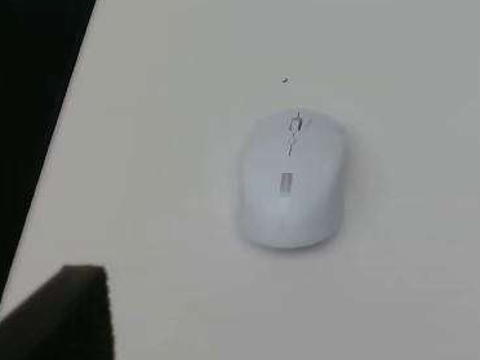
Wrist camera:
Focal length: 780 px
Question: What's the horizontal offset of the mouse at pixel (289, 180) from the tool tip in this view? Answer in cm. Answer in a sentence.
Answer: The side-to-side move that centers the gripper on the mouse at pixel (289, 180) is 0.8 cm left.

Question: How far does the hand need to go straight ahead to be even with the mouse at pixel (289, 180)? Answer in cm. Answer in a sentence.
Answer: Depth-wise, along the approach, the mouse at pixel (289, 180) lies in front of the fingers by 27.6 cm.

